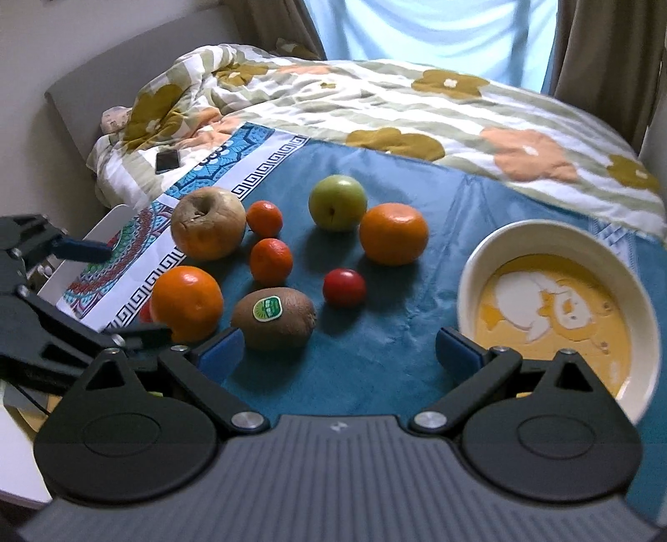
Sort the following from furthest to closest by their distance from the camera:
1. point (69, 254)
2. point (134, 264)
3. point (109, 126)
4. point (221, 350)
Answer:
point (109, 126) → point (134, 264) → point (69, 254) → point (221, 350)

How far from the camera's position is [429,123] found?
30.14 inches

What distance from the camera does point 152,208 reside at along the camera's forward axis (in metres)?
0.358

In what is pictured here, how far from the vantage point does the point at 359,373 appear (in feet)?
0.685

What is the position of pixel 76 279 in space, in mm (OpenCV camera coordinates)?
(-322, 29, 283)

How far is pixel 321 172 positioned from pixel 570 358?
335 millimetres

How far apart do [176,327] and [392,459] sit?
20.8 cm

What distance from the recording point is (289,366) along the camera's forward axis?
0.217 metres

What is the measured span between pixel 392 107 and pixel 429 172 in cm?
65.3

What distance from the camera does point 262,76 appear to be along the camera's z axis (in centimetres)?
108.2

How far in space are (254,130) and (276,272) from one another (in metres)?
0.304

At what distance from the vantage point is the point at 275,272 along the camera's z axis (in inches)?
9.80

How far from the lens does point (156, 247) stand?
0.314 m

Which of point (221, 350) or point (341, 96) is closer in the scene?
point (221, 350)

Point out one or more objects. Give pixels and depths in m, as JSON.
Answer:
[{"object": "teal cloth", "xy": [400, 334], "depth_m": 0.225}, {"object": "kiwi", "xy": [273, 319], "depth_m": 0.204}]

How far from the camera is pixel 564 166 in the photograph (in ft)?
2.062

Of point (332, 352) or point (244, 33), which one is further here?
point (244, 33)

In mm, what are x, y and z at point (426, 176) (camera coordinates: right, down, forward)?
(104, -92, 343)
